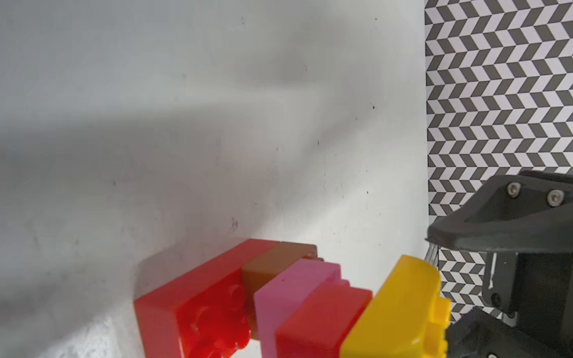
Between point x=172, y=247 and point x=56, y=185, which is further from where the shot was taken?

That's point x=172, y=247.

Between point x=211, y=226 and point x=64, y=240, which is further from where the shot was taken?

That's point x=211, y=226.

Between point x=406, y=334 and point x=385, y=44, which is further from where the shot was taken?

That's point x=385, y=44.

